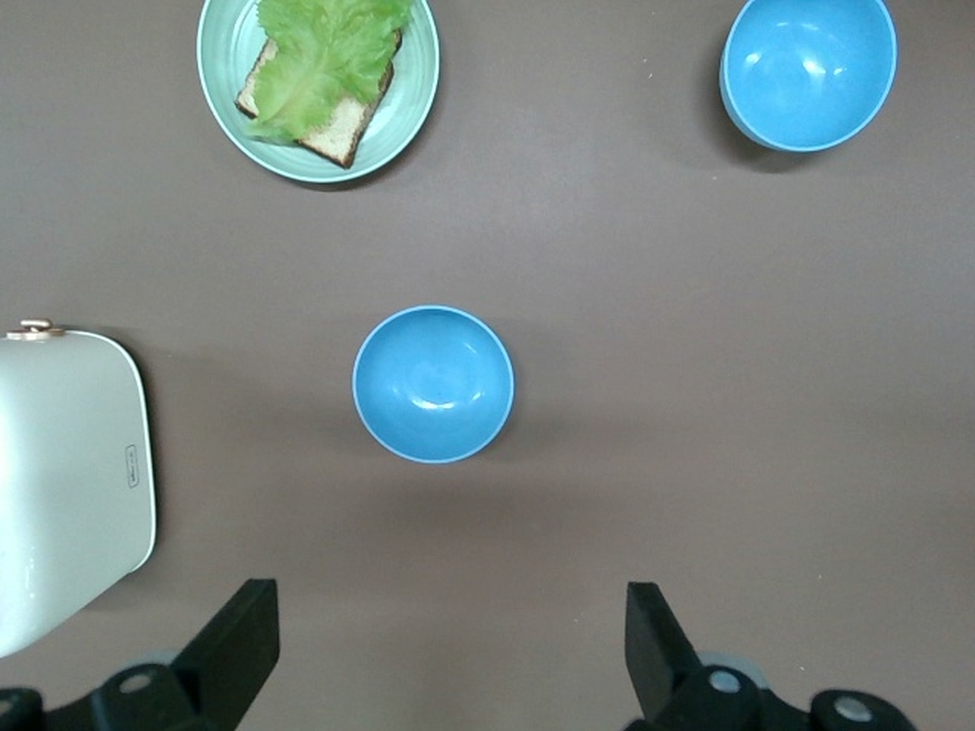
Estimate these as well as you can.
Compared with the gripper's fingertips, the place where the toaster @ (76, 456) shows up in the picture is higher.
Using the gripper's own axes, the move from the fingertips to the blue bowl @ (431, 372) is 4.5 cm left, 2.9 cm up and 37.5 cm forward.
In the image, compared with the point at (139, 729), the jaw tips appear higher.
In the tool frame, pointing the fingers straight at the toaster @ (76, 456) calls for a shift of 30.8 cm left and 2.7 cm down.
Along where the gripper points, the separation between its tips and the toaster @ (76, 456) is 28.2 cm.
